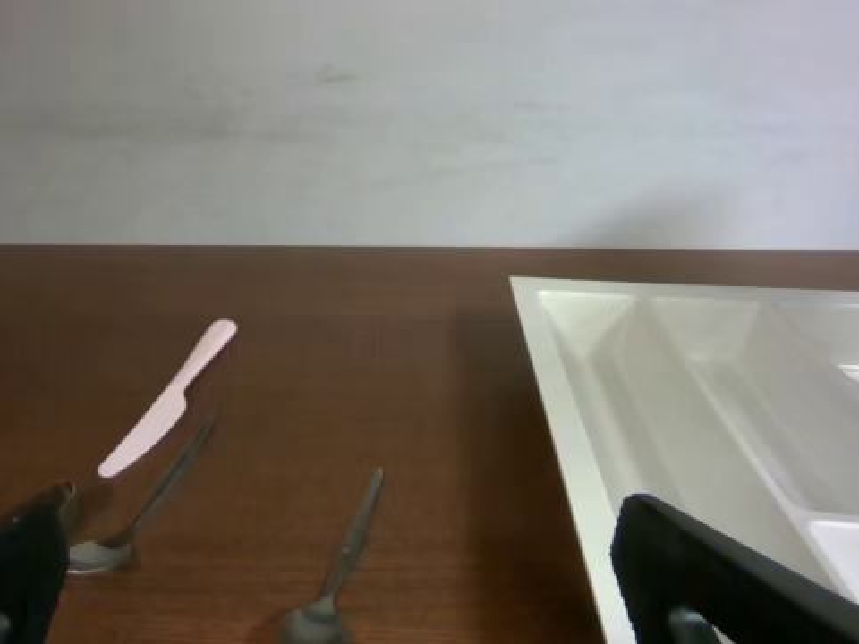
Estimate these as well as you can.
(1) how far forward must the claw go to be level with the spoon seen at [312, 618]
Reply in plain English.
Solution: The spoon seen at [312, 618]: 10.2 cm.
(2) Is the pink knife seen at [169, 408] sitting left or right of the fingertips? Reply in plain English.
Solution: From what I can see, left.
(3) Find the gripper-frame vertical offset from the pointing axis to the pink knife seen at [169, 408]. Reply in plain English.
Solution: It's 14.6 cm down.
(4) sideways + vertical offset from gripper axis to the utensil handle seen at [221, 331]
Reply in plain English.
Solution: You'd move 9.7 cm left and 13.5 cm down.
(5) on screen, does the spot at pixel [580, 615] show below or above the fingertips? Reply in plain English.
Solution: The spot at pixel [580, 615] appears below the fingertips in the photo.
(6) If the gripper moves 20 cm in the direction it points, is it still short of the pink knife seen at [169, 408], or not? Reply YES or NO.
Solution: YES.
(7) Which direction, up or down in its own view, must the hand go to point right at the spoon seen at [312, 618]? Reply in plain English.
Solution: Camera frame says down.
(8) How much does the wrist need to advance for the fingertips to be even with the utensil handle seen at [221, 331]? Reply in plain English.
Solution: 33.8 cm or so.
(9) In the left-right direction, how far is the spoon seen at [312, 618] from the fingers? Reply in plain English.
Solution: 1.4 cm left, more or less.
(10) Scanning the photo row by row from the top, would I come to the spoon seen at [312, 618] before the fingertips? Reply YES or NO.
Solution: NO.
